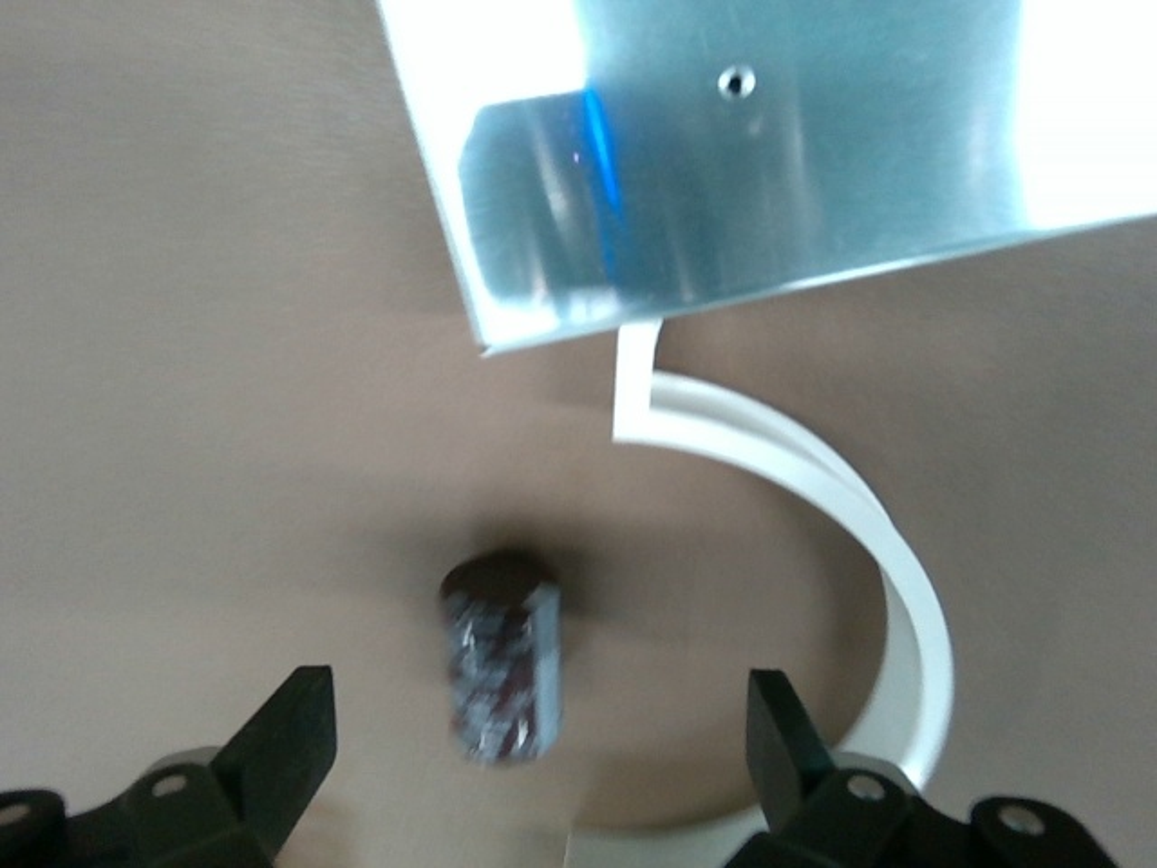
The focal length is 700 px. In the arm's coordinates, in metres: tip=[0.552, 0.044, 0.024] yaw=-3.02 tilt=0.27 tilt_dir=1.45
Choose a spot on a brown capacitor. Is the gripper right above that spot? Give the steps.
Brown capacitor: pixel (499, 597)
Where the gripper would land: (544, 683)
Error right in the picture ≈ -0.010 m
Error up in the picture ≈ 0.021 m
Picture right, in the arm's axes = (cos(yaw), sin(yaw)) = (cos(-3.02), sin(-3.02)) = (-0.993, -0.121)
Picture up, in the arm's axes = (-sin(yaw), cos(yaw)) = (0.121, -0.993)
Move = error right × picture right + error up × picture up = -0.010 × (-0.993, -0.121) + 0.021 × (0.121, -0.993) = (0.012, -0.020) m
Goal = tip + move = (0.552, 0.044) + (0.012, -0.020) = (0.564, 0.024) m
Distance to move = √(0.012² + (-0.020)²) = 0.023 m
Lined up (within 0.02 m)? 0.023 ≥ 0.02, so no
